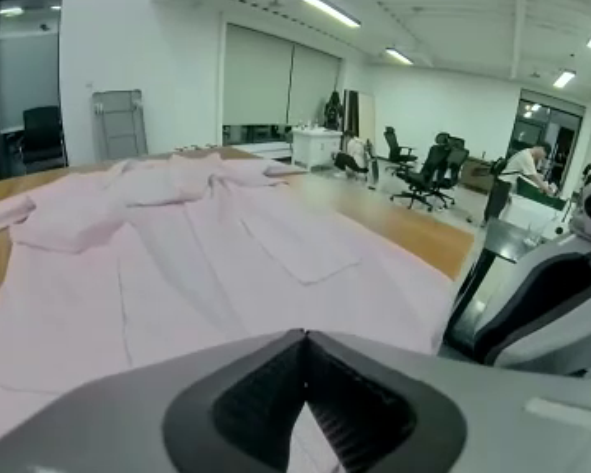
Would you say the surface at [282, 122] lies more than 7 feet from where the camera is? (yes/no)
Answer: yes
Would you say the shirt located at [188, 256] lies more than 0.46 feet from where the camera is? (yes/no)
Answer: yes
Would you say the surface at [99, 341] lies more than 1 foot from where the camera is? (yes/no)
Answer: no
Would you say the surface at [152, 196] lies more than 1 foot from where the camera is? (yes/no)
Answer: yes
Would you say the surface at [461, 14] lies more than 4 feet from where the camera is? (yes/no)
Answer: yes
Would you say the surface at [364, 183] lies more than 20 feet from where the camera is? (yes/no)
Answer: no
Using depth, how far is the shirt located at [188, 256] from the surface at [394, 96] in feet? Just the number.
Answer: 22.6
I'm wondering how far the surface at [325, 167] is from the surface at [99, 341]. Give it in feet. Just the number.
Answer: 16.3
